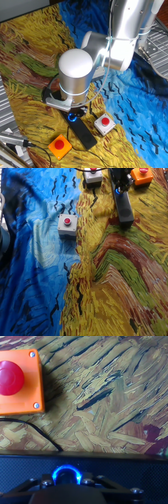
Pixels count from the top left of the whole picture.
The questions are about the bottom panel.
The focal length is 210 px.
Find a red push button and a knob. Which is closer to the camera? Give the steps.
Red push button: pixel (11, 380), depth ≈ 23.8 cm
Knob: pixel (67, 475), depth ≈ 26.2 cm
Depths: 23.8 < 26.2
Closer to the camera: red push button
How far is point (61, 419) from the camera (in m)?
0.324
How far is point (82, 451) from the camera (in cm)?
31.4
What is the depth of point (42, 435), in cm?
31.6
